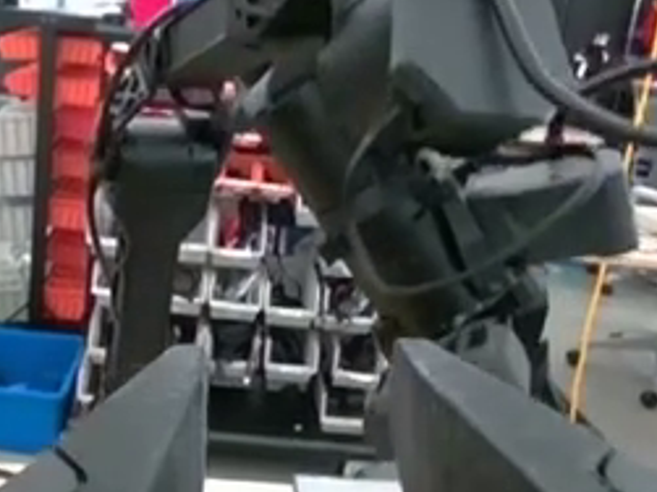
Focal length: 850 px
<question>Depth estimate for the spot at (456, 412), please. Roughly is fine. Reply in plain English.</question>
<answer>Relative to the camera, the spot at (456, 412) sits at a depth of 8cm.</answer>
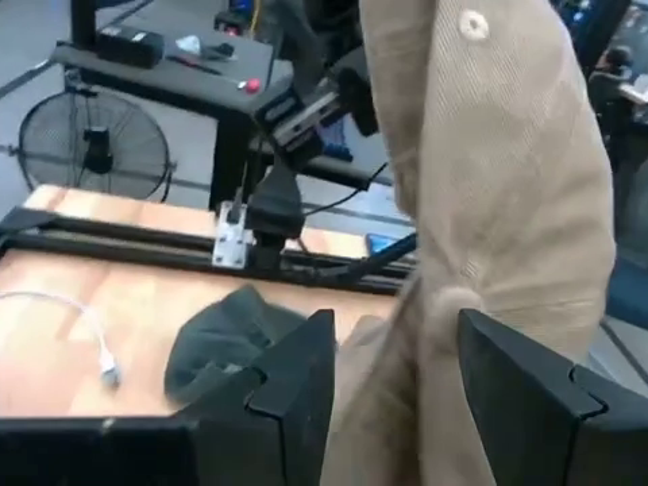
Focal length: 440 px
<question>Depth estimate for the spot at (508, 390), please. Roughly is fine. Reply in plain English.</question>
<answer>Relative to the camera, the spot at (508, 390) sits at a depth of 8cm.</answer>
